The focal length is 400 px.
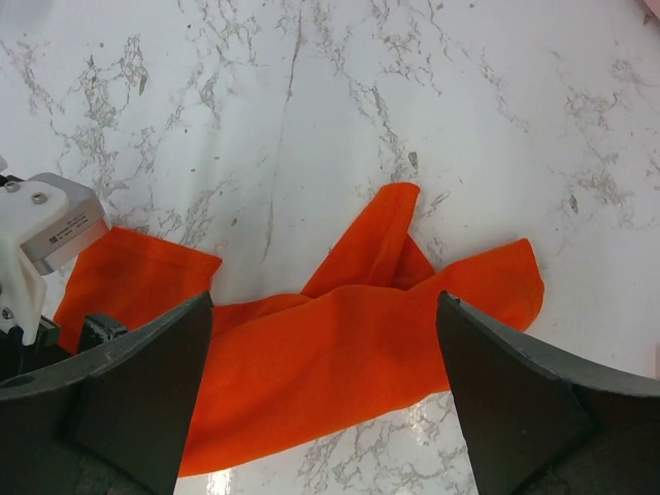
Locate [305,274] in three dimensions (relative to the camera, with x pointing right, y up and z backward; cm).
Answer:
(-1.8, -2.1, -31.9)

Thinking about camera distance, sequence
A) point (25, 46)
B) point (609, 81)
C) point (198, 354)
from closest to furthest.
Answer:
point (198, 354)
point (609, 81)
point (25, 46)

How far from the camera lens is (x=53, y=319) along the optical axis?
1.083 ft

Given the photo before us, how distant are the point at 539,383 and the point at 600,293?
274 millimetres

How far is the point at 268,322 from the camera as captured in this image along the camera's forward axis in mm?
279

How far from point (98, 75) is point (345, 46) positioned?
228mm

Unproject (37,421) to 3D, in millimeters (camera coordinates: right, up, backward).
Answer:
(-44, -26, -61)

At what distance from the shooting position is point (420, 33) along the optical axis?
0.35m

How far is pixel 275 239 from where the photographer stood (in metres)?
0.33

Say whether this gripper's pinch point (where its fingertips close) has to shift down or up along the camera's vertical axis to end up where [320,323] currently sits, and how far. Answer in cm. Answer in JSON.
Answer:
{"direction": "down", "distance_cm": 3.0}

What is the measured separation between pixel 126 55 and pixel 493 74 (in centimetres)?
32.8

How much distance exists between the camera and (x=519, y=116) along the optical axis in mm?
327

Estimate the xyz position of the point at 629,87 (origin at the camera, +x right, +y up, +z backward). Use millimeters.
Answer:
(244, 131, -323)

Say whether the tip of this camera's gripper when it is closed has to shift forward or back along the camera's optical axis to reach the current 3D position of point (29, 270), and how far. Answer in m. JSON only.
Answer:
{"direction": "forward", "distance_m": 0.033}

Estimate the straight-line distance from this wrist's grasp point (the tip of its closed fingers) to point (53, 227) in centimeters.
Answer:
13.4

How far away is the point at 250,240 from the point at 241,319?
6.4 centimetres

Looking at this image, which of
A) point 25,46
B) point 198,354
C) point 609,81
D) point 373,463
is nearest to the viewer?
point 198,354

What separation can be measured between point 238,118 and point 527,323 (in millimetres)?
279

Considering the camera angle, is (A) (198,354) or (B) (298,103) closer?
(A) (198,354)

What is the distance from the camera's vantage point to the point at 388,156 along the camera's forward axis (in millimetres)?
330

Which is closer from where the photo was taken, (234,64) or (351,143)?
(351,143)

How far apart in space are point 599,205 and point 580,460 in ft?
1.00

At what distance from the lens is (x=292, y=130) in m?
0.34

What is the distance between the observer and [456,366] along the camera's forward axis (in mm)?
128

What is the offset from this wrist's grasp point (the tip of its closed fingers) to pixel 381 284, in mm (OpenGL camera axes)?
(42, -6, -153)

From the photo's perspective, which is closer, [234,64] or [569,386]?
[569,386]

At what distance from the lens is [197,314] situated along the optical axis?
0.436 ft
